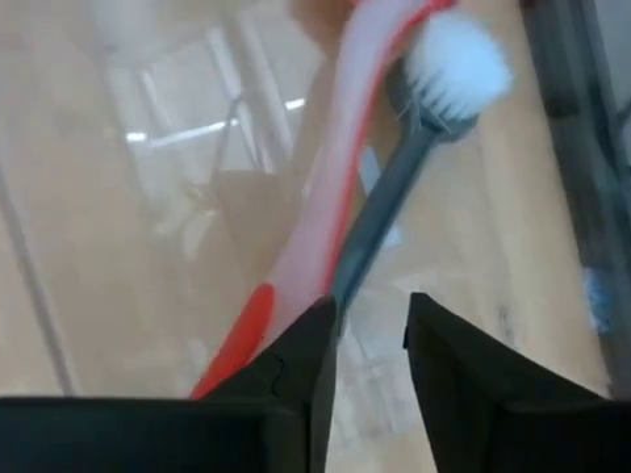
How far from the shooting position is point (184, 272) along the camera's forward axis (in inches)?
7.05

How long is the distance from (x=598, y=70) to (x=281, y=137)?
0.151 meters

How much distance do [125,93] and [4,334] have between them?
107mm

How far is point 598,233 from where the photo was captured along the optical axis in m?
0.199

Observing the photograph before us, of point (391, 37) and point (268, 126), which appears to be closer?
point (391, 37)

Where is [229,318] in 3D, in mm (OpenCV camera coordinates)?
(-37, 35, 183)

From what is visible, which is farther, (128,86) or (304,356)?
(128,86)

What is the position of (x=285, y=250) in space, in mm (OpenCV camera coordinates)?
(-13, 6, 185)

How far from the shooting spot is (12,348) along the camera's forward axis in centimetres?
16.9

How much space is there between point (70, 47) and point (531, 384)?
0.628 ft

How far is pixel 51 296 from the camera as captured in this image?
0.170m

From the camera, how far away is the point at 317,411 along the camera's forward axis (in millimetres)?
67

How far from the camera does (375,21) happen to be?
14.9 centimetres

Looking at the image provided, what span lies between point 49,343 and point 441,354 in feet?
0.530

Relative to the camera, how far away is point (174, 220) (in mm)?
177

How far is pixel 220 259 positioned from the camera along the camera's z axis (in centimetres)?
18.1

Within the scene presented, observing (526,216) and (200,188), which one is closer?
(200,188)

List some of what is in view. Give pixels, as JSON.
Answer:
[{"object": "red brush", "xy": [297, 250]}]
